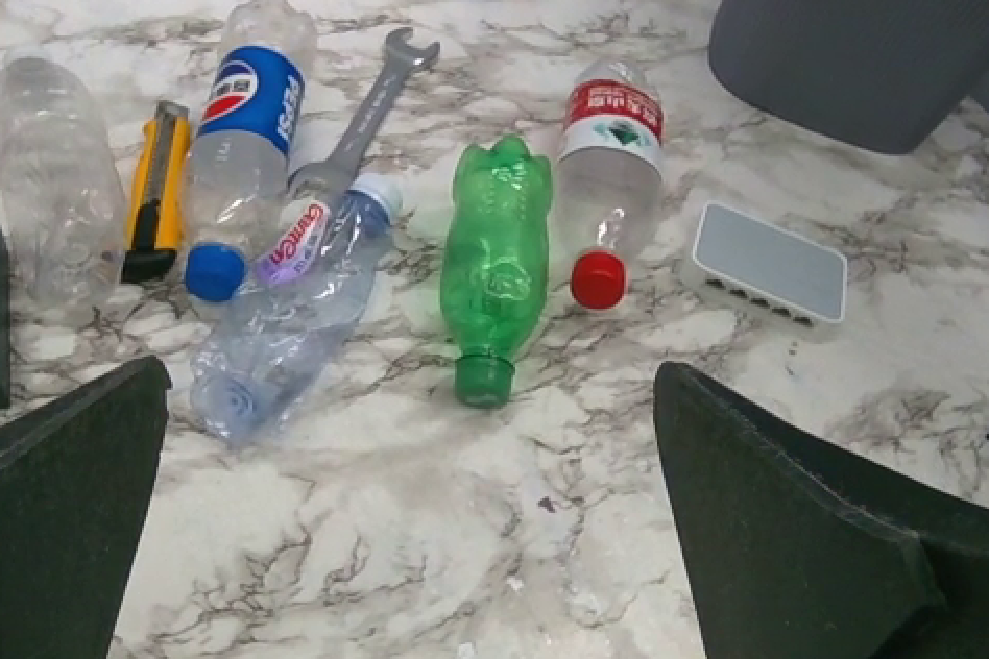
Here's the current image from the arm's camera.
Question: If I exchange the positions of the yellow utility knife seen at (155, 203) and the wrench seen at (330, 174), which way does the wrench seen at (330, 174) travel in this photo, right or left?
Answer: Left.

Question: Looking from the camera, where would a wedge on the green bottle seen at (493, 276) stop it from drifting sideways into the wrench seen at (330, 174), left or right?
Answer: Left.

Question: If someone pokes the right side of the yellow utility knife seen at (155, 203) from the camera's perspective, does it slide farther or closer with respect to the green bottle seen at (493, 276)?
Answer: Farther.

